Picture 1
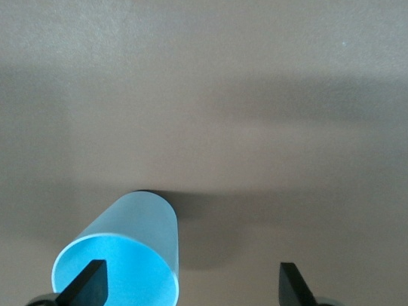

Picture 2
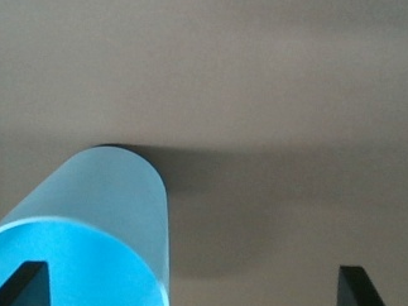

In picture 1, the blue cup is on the left.
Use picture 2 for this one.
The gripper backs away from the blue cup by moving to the right.
